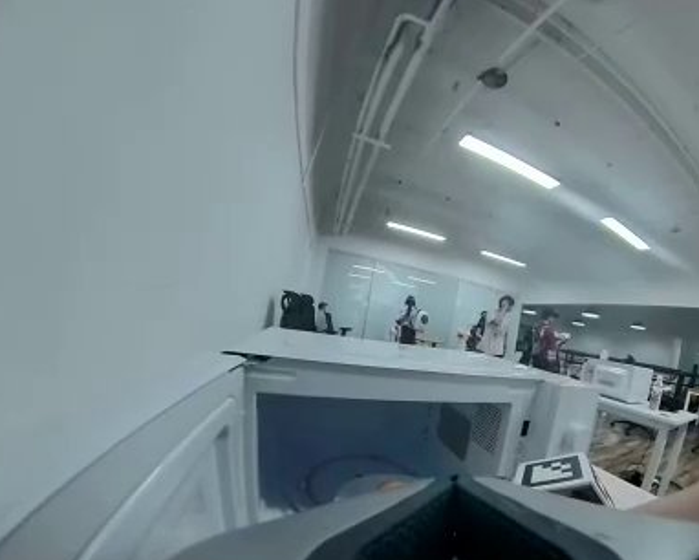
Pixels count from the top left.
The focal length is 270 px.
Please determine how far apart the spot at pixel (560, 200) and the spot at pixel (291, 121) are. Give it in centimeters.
438.7 centimeters

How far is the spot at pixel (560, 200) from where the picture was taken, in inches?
150.3 inches

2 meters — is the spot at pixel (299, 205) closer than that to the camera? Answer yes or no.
No

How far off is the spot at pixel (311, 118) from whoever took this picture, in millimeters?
2227 millimeters

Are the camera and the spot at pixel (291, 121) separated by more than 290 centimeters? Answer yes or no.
No

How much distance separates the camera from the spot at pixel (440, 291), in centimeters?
539.5 centimeters

